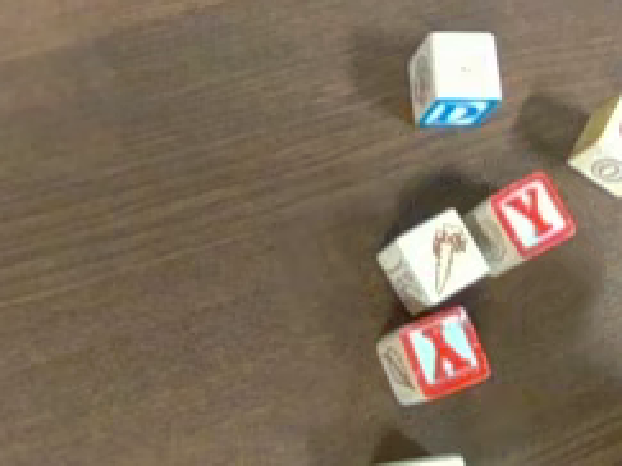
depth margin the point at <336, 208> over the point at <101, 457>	0.05 m.
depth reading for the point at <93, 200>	0.35 m.
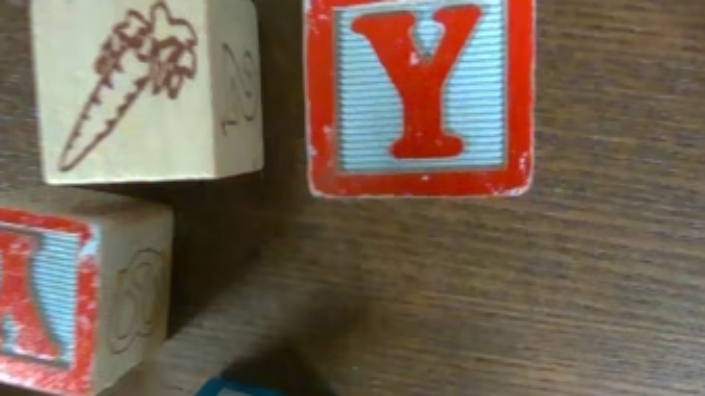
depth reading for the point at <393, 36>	0.10 m.
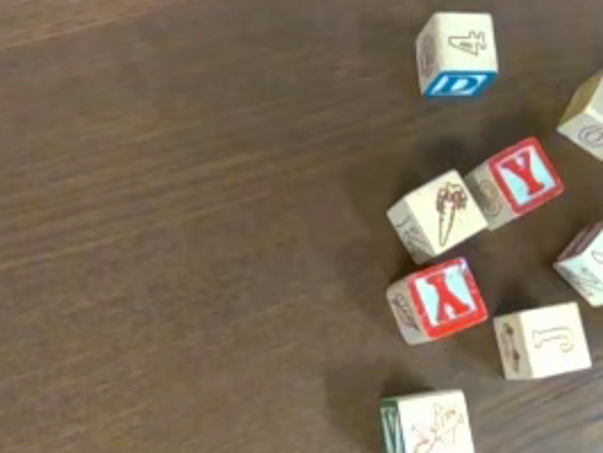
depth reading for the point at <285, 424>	0.33 m.
